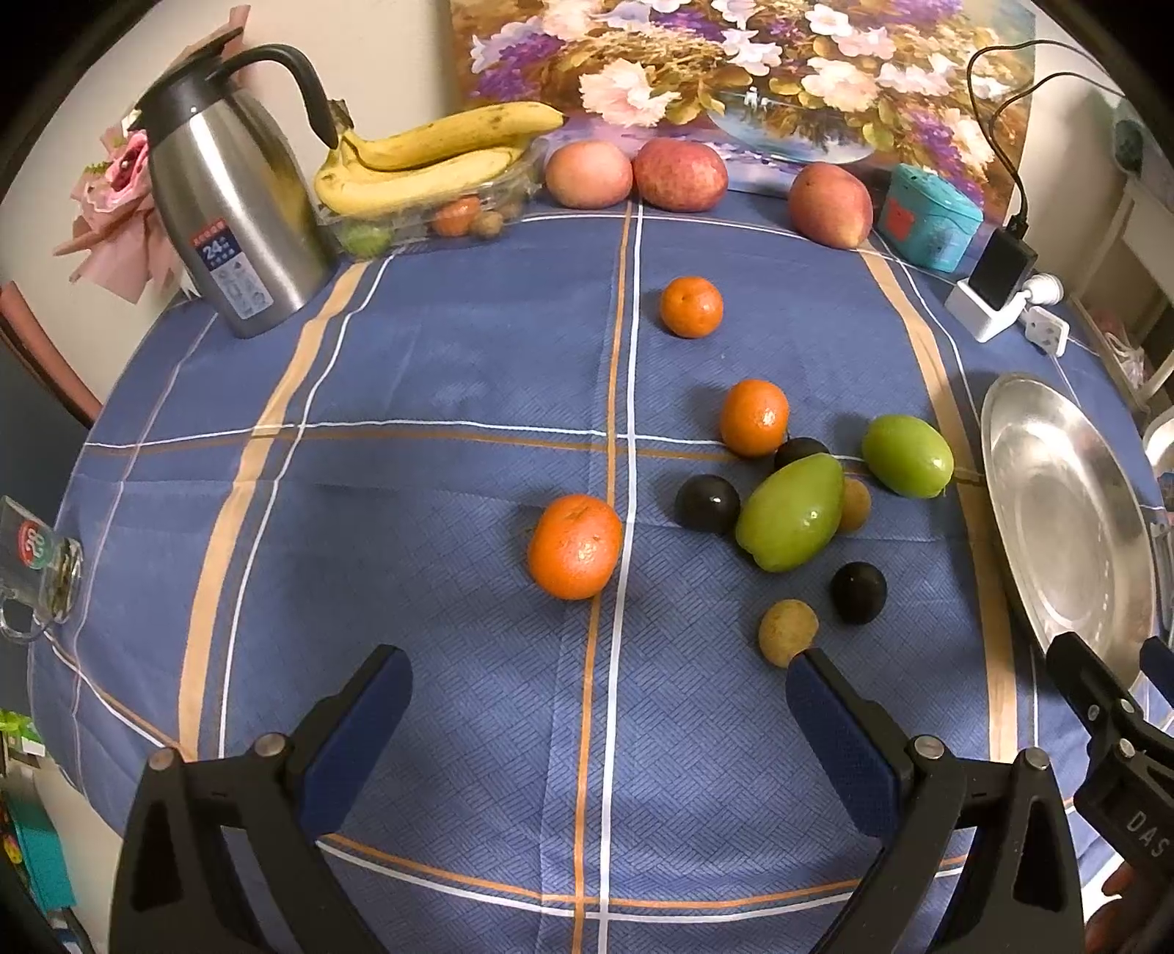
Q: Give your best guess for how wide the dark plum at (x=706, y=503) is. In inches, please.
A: It measures about 1.1 in.
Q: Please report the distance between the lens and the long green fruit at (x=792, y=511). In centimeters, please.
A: The depth is 15.9 cm.
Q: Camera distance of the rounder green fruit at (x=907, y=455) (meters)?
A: Its depth is about 0.174 m.
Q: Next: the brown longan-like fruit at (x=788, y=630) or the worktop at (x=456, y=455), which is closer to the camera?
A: Should be the brown longan-like fruit.
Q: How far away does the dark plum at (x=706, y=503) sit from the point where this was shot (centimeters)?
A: Looks like 17.8 cm.
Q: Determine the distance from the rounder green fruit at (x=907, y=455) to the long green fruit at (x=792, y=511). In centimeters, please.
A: About 7.9 cm, straight-line.
